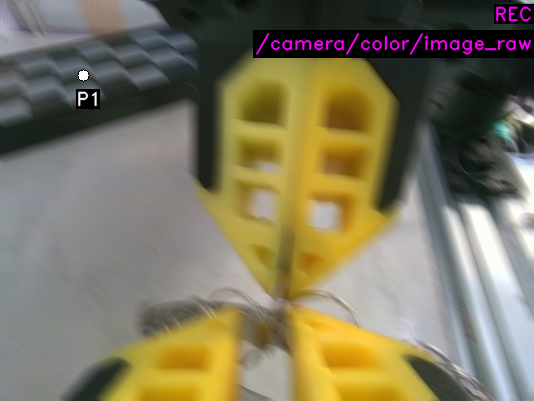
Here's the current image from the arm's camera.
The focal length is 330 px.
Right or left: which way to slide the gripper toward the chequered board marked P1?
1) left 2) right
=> 1
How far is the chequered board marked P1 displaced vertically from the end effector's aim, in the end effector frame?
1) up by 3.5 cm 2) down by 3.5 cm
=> 1
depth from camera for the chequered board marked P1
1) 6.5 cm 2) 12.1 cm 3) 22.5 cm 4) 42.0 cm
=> 4
